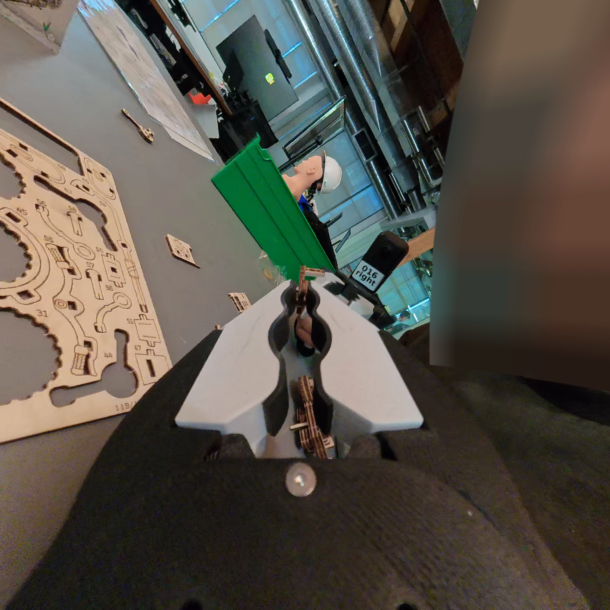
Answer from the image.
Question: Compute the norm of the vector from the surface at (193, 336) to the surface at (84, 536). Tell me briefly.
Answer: Around 13.3 centimeters, point to point.

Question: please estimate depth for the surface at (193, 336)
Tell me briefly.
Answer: Approximately 17.3 centimeters.

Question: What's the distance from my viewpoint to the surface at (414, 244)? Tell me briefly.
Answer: Somewhere near 280.3 centimeters.

